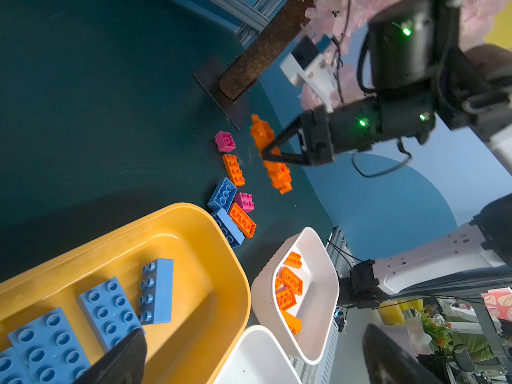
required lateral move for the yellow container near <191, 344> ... Left
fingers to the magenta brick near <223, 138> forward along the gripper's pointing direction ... 38.4 centimeters
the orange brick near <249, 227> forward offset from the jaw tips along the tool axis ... 29.4 centimeters
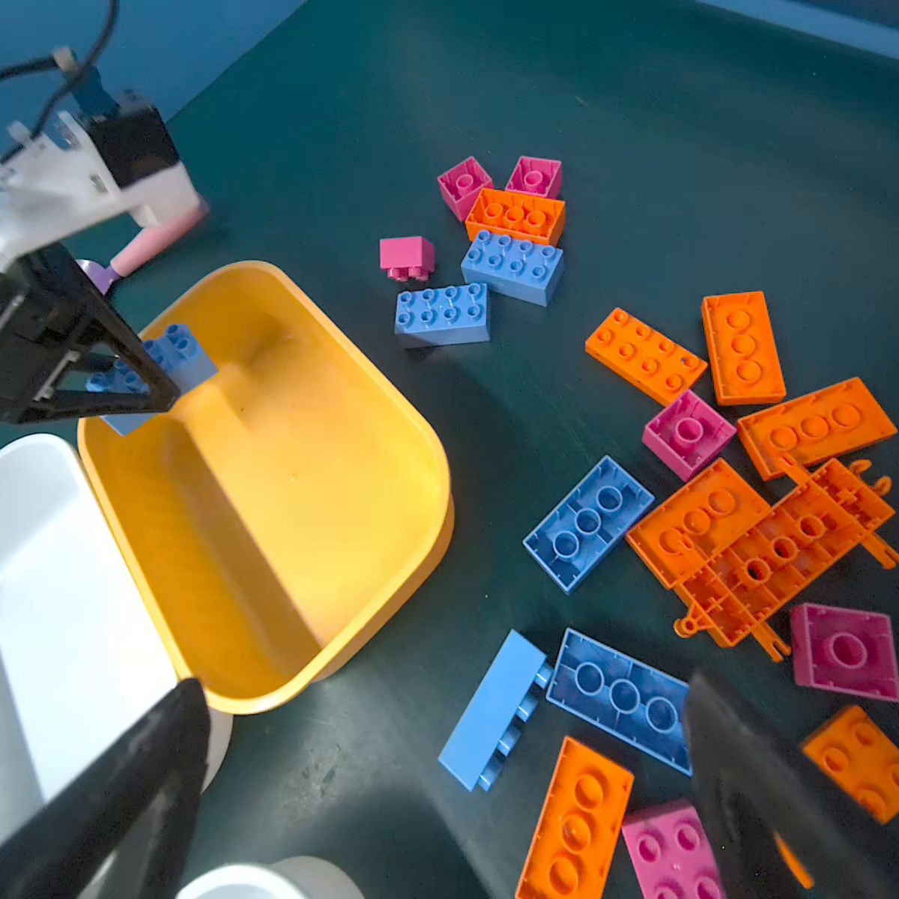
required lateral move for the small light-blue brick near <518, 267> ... Right
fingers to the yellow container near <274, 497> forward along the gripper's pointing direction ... 21.6 centimeters
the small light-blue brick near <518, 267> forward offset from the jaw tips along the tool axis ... 28.1 centimeters
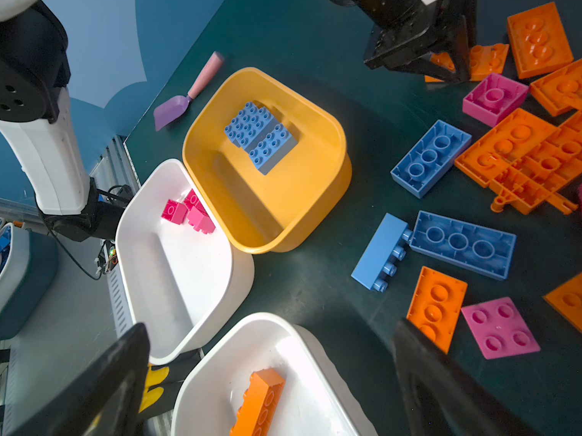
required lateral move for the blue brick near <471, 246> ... Right
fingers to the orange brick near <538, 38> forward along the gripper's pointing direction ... 20.2 centimeters
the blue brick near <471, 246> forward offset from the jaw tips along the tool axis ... 10.2 centimeters
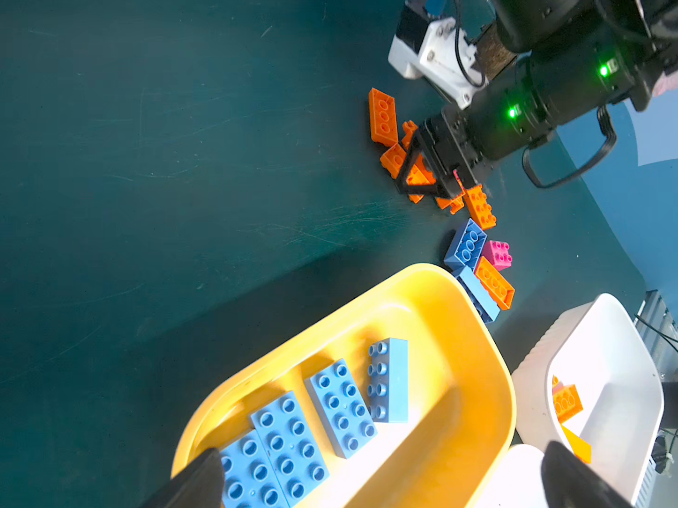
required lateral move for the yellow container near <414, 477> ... Right
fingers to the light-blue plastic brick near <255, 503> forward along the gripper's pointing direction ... 5.9 centimeters
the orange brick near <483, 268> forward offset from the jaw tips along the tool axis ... 28.7 centimeters
